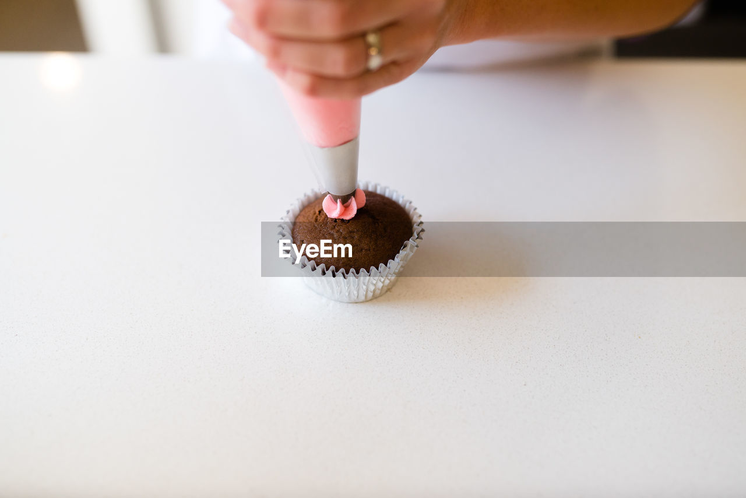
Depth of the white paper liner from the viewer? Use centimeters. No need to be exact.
32 centimeters.
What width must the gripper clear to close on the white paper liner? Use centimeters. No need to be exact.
6 centimeters.
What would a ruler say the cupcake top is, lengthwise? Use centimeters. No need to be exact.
6 centimeters.
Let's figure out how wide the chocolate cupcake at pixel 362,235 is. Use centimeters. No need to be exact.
7 centimeters.
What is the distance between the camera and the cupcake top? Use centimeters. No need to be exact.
33 centimeters.
